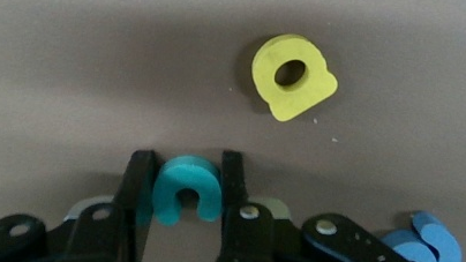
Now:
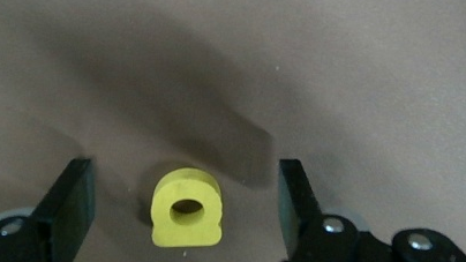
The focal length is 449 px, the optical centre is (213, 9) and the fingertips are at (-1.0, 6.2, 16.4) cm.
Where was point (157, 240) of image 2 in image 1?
[280, 116]
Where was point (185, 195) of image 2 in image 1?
[280, 60]
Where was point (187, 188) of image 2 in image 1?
[279, 53]
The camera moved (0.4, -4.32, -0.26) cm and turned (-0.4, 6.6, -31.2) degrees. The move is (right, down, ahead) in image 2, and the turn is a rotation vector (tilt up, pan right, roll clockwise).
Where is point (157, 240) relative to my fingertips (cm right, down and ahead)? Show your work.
Match in image 1: (280, 116)
Lens distortion: small
Without the rotation = (280, 116) rotated by (0.4, -6.6, 31.2) degrees = (166, 118)
Parallax in y = 118 − 240 = -122 px
Pixels from centre = 118 − 9 = 109 px
Depth = (focal length × move down − pixels from centre × move ahead) ÷ parallax = (449 × (-4.32) − 109 × (-0.26)) ÷ (-122) = (-1939.68 − (-28.34)) ÷ (-122) = -1911.34 ÷ (-122) = 15.7 cm
Right of the camera = (x − centre x) × depth ÷ focal length = (157 − 213) × 15.7 ÷ 449 = -2.0 cm
Down from the camera = (y − centre y) × depth ÷ focal length = (240 − 9) × 15.7 ÷ 449 = 8.1 cm
Offset = (right, down, depth) − fingertips = (-2.0, 8.1, 15.7) − (-1.0, 6.2, 16.4) = (-1.0, 1.9, -0.7) cm
Would closing now pinch that exact spot? no
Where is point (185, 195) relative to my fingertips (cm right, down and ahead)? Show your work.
Match in image 1: (280, 60)
Lens distortion: small
Without the rotation = (280, 60) rotated by (0.4, -6.6, 31.2) degrees = (195, 70)
Parallax in y = 70 − 195 = -125 px
Pixels from centre = 70 − 9 = 61 px
Depth = (focal length × move down − pixels from centre × move ahead) ÷ parallax = (449 × (-4.32) − 61 × (-0.26)) ÷ (-125) = (-1939.68 − (-15.86)) ÷ (-125) = -1923.82 ÷ (-125) = 15.4 cm
Right of the camera = (x − centre x) × depth ÷ focal length = (185 − 213) × 15.4 ÷ 449 = -1.0 cm
Down from the camera = (y − centre y) × depth ÷ focal length = (195 − 9) × 15.4 ÷ 449 = 6.4 cm
Offset = (right, down, depth) − fingertips = (-1.0, 6.4, 15.4) − (-1.0, 6.2, 16.4) = (0.0, 0.2, -1.0) cm
Would closing now pinch that exact spot? yes
